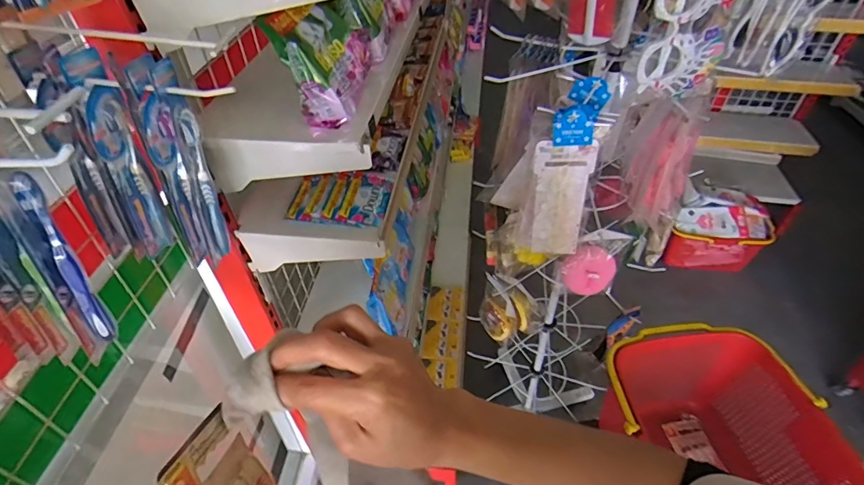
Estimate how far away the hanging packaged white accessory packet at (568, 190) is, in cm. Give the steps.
Edges: (568, 146), (552, 254)
Physical size: about 15.3 cm
Size in pixels = sqrt((568 - 552)^2 + (254 - 146)^2) = 109 px
Focal length: about 460 px
Depth = focal length * physical size / size in pixels = 460 * 15.3 / 109 = 64.6 cm
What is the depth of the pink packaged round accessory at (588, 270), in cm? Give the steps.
Edges: (560, 270), (617, 270)
Physical size: about 9.3 cm
Size in pixels = 617 - 560 = 57 px
Depth = focal length * physical size / size in pixels = 460 * 9.3 / 57 = 75.1 cm
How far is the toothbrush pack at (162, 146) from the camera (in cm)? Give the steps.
Edges: (138, 57), (223, 256)
Physical size: about 22.7 cm
Size in pixels = sqrt((223 - 138)^2 + (256 - 57)^2) = 216 px
Depth = focal length * physical size / size in pixels = 460 * 22.7 / 216 = 48.3 cm
